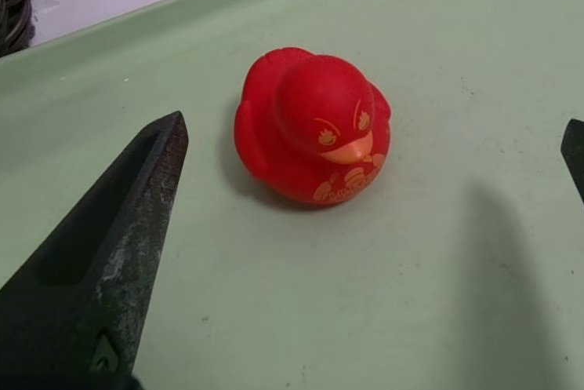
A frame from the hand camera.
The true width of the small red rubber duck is 4.5 cm.
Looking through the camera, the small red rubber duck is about 12.4 cm away.
